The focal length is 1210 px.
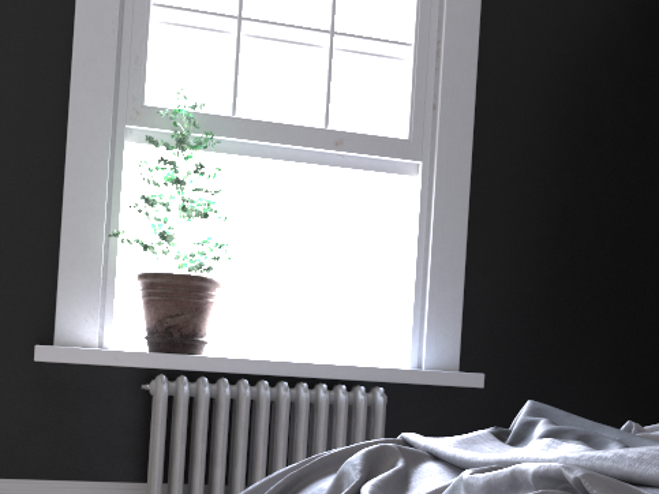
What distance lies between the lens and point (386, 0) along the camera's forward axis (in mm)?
5872

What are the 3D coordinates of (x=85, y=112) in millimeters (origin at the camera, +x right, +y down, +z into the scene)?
(-1040, -569, 5459)

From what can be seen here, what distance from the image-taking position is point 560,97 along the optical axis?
6.13 meters

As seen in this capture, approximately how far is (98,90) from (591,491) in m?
4.14

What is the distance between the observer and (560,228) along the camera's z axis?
19.9 feet

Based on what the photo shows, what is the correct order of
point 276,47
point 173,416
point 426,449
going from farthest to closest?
point 276,47 > point 173,416 > point 426,449

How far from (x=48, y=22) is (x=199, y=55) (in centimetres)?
66

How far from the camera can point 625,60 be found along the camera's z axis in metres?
6.23

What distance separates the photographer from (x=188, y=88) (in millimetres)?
5626

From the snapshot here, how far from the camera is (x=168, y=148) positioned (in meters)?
5.40

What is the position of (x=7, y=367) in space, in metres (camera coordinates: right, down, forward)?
(-1.39, 0.53, 5.42)

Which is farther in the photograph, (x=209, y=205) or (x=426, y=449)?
(x=209, y=205)

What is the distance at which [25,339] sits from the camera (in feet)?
17.9

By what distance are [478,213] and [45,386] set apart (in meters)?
2.19

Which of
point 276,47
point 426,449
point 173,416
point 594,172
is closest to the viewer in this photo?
point 426,449

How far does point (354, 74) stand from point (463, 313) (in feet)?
4.10

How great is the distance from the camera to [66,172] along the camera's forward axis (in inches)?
213

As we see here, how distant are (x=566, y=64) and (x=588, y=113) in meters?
0.27

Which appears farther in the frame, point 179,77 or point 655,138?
point 655,138

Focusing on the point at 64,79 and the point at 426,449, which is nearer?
the point at 426,449

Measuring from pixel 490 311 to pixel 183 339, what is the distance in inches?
61.4

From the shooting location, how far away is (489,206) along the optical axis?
19.6 ft

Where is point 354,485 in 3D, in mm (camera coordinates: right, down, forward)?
(48, 478, 2412)
